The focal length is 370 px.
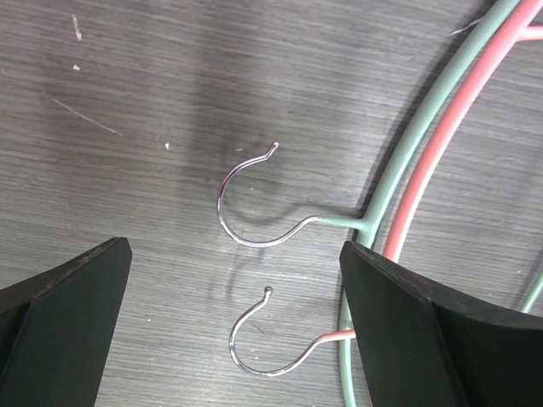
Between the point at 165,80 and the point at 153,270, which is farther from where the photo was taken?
the point at 153,270

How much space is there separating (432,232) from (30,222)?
22.4cm

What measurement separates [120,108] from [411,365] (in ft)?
0.53

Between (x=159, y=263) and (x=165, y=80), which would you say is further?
(x=159, y=263)

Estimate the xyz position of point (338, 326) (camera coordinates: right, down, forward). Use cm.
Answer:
(4.1, 7.7, 23.2)

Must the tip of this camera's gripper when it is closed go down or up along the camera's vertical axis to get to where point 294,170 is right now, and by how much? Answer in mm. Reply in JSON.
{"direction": "up", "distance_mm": 36}

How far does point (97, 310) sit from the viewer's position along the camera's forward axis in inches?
4.40

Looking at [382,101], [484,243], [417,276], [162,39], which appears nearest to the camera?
[417,276]

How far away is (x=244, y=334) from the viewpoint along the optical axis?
227 millimetres

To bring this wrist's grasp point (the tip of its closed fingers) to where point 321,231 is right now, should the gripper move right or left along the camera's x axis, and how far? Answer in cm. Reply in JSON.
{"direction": "right", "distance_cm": 4.3}

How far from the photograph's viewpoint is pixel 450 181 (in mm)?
208

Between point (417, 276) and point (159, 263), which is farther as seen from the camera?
point (159, 263)

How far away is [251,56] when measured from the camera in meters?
0.17

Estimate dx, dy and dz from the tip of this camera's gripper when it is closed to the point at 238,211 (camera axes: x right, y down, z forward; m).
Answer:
(-0.002, -0.014, 0.051)

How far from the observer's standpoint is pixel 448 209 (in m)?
0.21

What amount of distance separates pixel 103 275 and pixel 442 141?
0.16 metres

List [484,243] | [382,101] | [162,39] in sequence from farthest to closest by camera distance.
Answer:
[484,243]
[382,101]
[162,39]

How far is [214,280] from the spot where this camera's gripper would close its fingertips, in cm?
7.1

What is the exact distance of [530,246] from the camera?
8.92 inches

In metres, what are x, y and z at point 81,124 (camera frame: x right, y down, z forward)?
(-0.095, -0.040, 0.174)

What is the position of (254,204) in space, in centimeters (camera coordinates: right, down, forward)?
(-0.9, 0.1, 19.9)

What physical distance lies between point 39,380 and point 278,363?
18.1cm

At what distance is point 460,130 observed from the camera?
7.81 inches

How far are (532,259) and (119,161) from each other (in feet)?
0.80

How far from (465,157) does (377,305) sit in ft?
0.42

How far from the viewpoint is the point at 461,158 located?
0.668 feet

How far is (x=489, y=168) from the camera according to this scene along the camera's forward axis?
20.7cm
